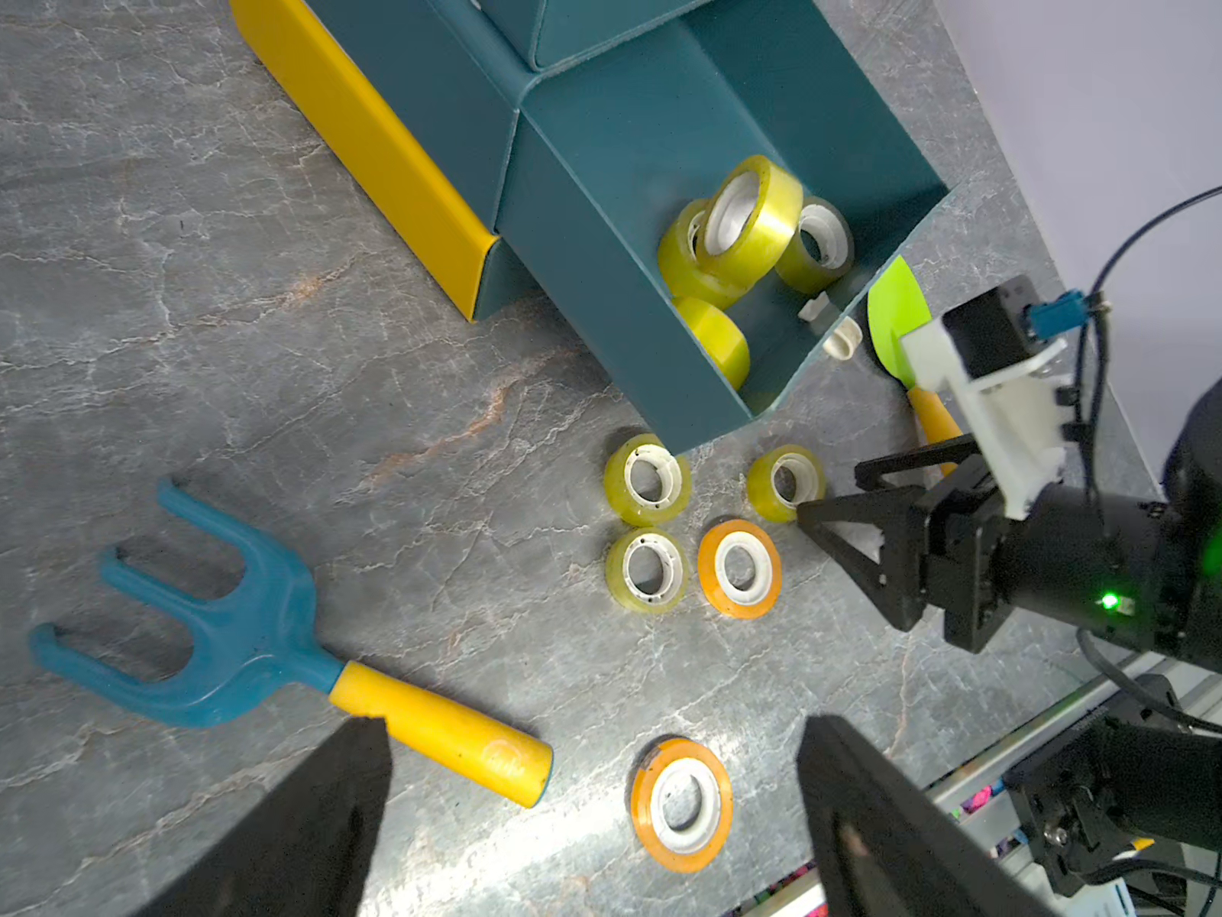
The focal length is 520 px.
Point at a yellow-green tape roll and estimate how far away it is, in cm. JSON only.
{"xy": [754, 212], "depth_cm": 21.0}
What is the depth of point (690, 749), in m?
0.27
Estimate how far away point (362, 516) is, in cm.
25.4
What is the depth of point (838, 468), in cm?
35.9
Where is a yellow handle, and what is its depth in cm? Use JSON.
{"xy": [484, 750], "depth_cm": 22.5}
